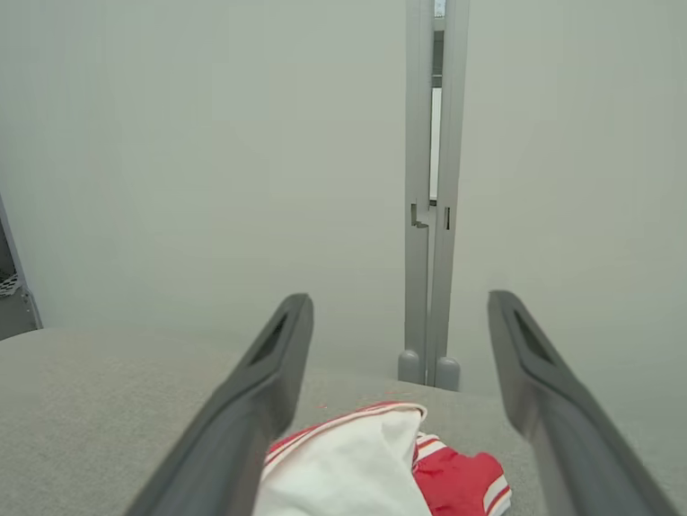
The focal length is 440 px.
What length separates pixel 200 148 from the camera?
0.810 metres

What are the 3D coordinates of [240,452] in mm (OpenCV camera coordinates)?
(-17, 31, 72)

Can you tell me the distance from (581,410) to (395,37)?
64.5cm

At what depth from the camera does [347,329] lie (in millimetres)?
810

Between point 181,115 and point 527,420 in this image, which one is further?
point 181,115

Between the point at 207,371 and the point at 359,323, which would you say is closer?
the point at 207,371

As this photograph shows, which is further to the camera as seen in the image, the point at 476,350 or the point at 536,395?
the point at 476,350

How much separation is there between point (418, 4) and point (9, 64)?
2.731 feet

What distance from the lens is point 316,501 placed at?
0.664ft

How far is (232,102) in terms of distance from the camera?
755mm

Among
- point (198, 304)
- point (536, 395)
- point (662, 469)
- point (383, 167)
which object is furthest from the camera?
point (198, 304)

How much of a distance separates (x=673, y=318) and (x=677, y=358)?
65 millimetres

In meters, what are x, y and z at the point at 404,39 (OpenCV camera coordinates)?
(0.085, -0.305, 0.618)

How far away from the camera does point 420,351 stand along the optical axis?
768mm

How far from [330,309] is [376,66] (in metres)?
0.413

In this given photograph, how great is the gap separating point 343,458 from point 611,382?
610 millimetres

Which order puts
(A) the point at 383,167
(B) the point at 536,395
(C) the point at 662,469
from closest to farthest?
(B) the point at 536,395
(C) the point at 662,469
(A) the point at 383,167

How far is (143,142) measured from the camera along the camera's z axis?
0.854 m

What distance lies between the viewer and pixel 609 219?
0.581 meters

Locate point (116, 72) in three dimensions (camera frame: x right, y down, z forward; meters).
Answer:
(-0.405, -0.331, 0.826)

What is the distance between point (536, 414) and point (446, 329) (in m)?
0.680

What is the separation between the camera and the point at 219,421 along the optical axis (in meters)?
0.075

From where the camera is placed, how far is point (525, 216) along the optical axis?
62.5 cm
